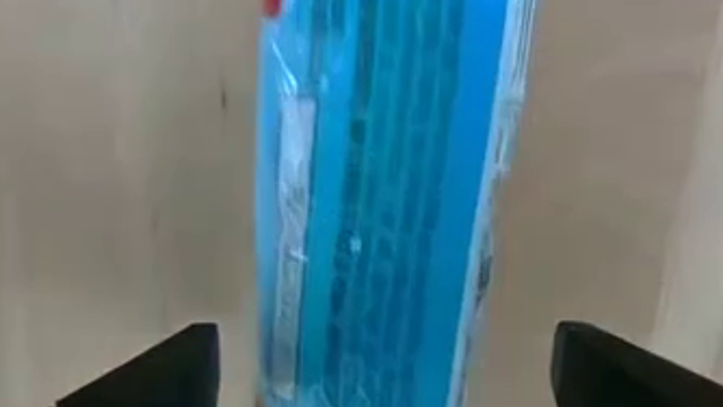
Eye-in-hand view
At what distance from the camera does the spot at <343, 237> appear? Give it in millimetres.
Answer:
92 millimetres.
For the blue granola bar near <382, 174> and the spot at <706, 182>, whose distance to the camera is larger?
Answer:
Probably the spot at <706, 182>.
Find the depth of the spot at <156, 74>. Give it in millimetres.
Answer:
108 millimetres or so.
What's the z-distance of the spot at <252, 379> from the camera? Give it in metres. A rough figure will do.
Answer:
Approximately 0.12 metres.
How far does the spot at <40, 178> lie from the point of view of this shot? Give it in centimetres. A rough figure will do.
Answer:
It's about 11 centimetres away.
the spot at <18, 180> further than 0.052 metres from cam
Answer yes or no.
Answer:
Yes
